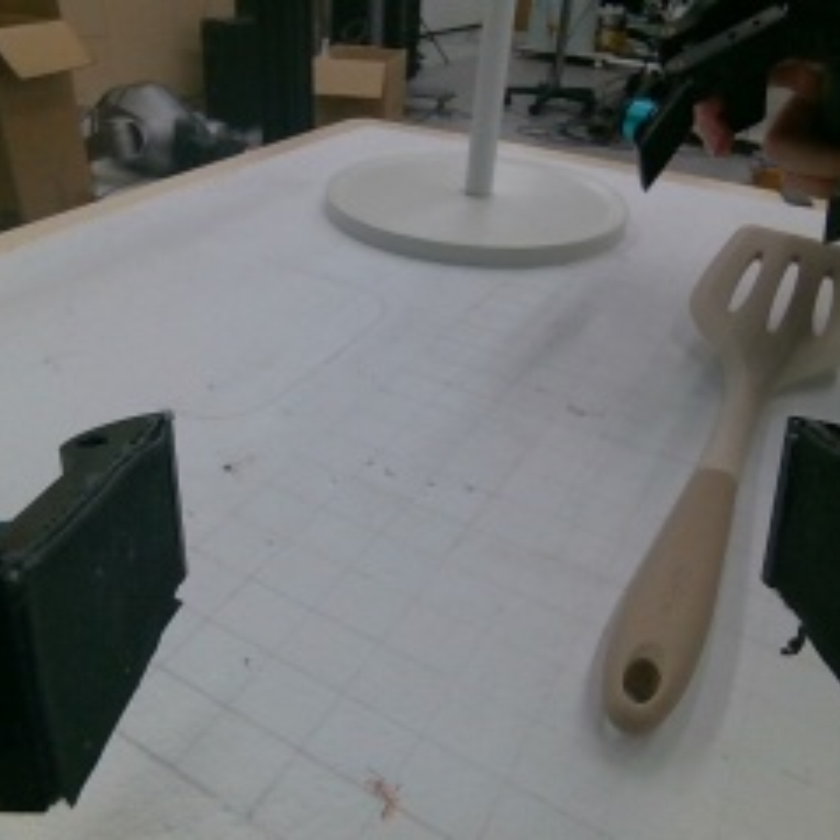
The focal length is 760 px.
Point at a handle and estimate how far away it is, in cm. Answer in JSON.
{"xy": [663, 610], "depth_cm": 21.0}
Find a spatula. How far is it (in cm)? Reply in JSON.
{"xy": [803, 320], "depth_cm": 35.8}
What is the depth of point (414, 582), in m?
0.238
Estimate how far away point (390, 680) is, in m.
0.207
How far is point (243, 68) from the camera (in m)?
2.999
